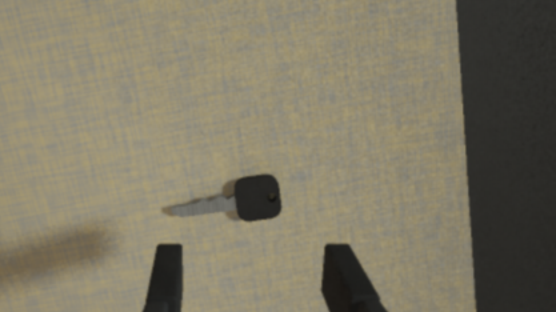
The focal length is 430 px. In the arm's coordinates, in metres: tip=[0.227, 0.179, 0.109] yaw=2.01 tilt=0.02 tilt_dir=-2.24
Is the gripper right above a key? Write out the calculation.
Key: at (242, 200)
Going straight down, the gripper lands at: (240, 192)
Gap right in the picture ≈ 0.001 m
Gap up in the picture ≈ -0.004 m
Picture right, in the arm's axes = (cos(yaw), sin(yaw)) = (cos(2.01), sin(2.01)) = (-0.425, 0.905)
Picture up, in the arm's axes = (-sin(yaw), cos(yaw)) = (-0.905, -0.425)
Move = gap right × picture right + gap up × picture up = 0.001 × (-0.425, 0.905) + (-0.004) × (-0.905, -0.425) = (0.003, 0.003) m
Target = tip + move = (0.227, 0.179) + (0.003, 0.003) = (0.230, 0.182) m
Length of the move = √(0.003² + 0.003²) = 0.004 m
Lined up (within 0.02 m)? 0.004 < 0.02, so yes
